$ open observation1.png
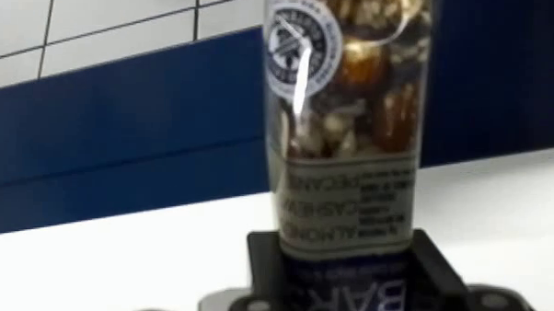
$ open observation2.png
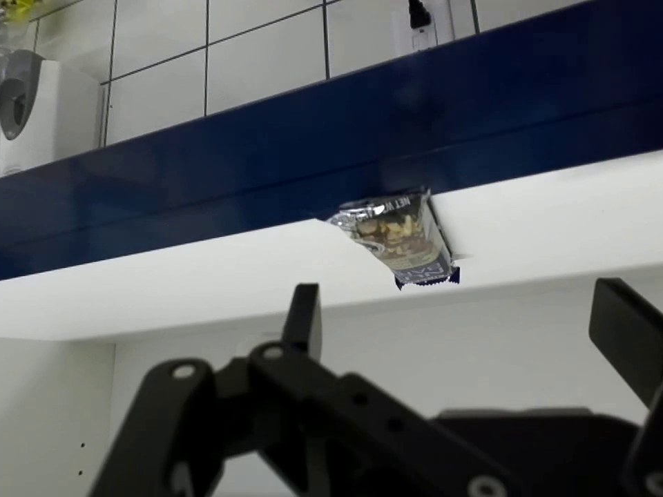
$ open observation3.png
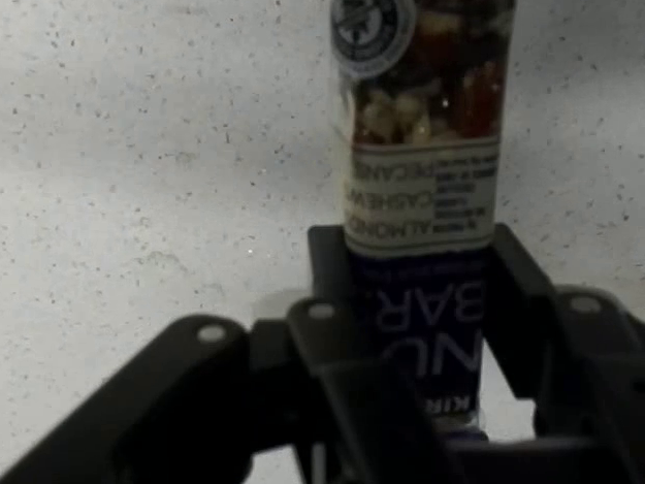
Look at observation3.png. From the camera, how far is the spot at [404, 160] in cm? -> Approximately 13.8 cm.
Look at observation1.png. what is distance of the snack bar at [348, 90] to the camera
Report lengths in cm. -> Approximately 13.3 cm.
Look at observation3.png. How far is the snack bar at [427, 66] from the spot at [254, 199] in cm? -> Approximately 23.9 cm.
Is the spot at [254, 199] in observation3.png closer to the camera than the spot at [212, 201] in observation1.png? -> No.
